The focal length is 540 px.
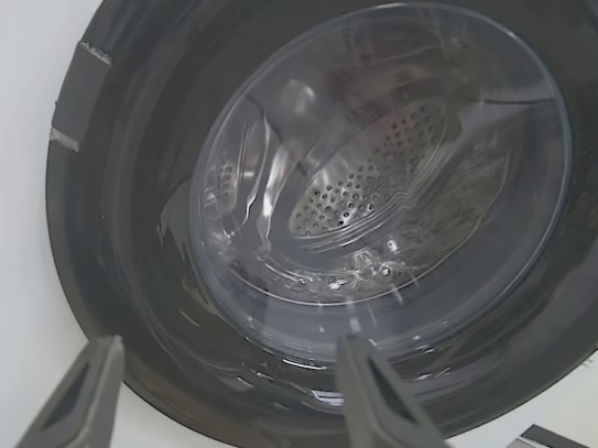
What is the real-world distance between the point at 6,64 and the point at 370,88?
0.799ft

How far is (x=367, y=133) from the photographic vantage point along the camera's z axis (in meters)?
0.431

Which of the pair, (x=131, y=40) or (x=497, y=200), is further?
(x=497, y=200)

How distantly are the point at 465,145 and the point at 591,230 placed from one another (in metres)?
0.124

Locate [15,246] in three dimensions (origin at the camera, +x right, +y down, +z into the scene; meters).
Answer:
(-0.205, 0.015, 0.368)

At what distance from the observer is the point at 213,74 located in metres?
0.341

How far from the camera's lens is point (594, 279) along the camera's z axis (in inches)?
18.62

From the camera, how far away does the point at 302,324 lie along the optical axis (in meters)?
0.483

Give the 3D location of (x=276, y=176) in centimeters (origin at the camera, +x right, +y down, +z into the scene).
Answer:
(-1.9, -3.7, 42.9)

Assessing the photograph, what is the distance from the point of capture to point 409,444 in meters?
0.075

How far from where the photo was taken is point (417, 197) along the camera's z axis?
47.4 centimetres

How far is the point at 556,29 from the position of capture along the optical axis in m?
0.374

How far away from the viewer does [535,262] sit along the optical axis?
484mm

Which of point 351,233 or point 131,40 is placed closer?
point 131,40

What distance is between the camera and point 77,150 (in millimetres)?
323

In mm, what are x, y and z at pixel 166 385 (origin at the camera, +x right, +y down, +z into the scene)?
(-110, 135, 429)

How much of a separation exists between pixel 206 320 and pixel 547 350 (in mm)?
306

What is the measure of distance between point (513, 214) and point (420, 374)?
163mm

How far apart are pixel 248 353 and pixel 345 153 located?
7.26 inches

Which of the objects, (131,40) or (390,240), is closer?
(131,40)

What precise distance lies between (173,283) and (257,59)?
17.3 cm
